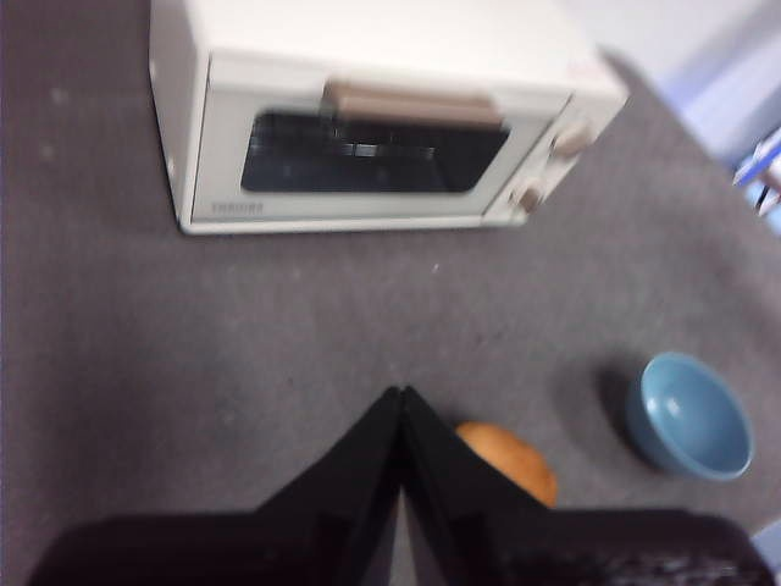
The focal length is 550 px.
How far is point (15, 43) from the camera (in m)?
0.532
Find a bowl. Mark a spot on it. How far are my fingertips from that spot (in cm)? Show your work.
Where the fingertips would meet: pixel (404, 427), depth ≈ 12.3 cm
Bowl: pixel (687, 421), depth ≈ 55.3 cm
Ahead = object depth - fingertip depth = 55.3 - 12.3 = 43.0 cm
Right of the fingertips ≈ 28.5 cm
Down from the fingertips ≈ 9.7 cm
Total distance = √(ahead² + right² + down²) = √(43.0² + 28.5² + 9.7²) = 52.5 cm
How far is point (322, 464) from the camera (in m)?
0.093
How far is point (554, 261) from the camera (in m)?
0.643
